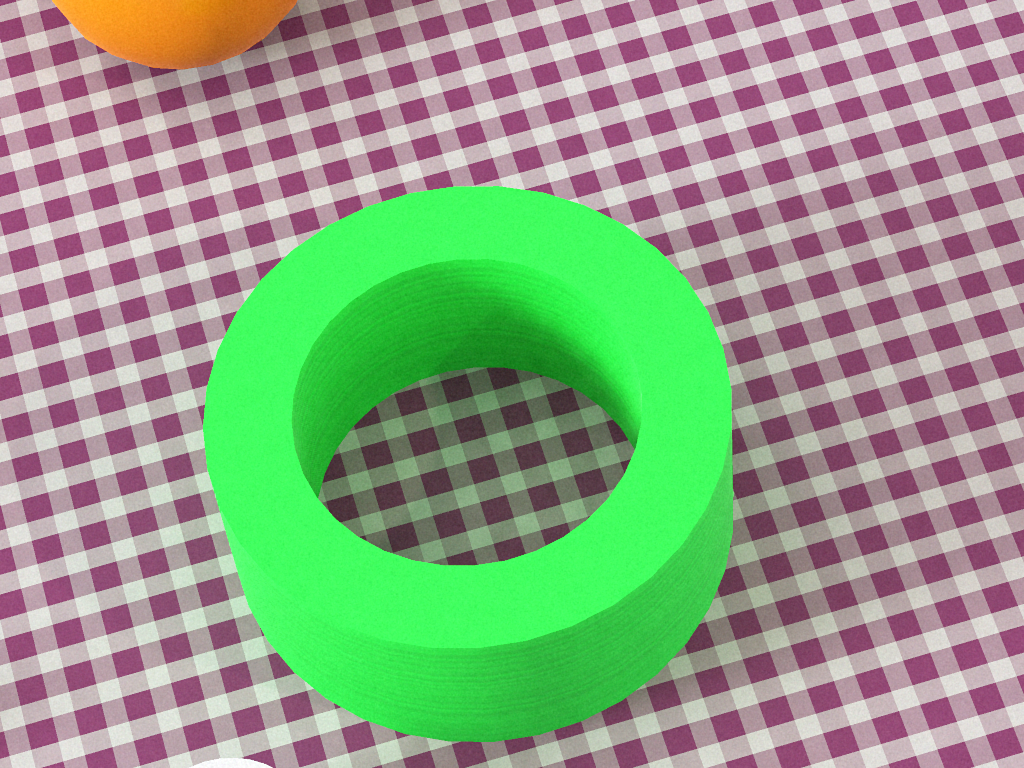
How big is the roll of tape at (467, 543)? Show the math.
Actual span ≈ 12.4 cm
Endpoints: (467, 186), (467, 741)
Span in the image = 741 − 186 = 555 px
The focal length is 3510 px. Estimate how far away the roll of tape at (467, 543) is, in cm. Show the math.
Distance from the camera = focal length × actual span / span in the image = 3510 × 12.4 / 555 = 78.4 cm
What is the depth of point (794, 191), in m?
0.836
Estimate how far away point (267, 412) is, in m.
0.760
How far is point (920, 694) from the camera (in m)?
0.769
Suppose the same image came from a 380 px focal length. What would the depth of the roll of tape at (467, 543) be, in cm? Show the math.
Distance from the camera = focal length × actual span / span in the image = 380 × 12.4 / 555 = 8.5 cm
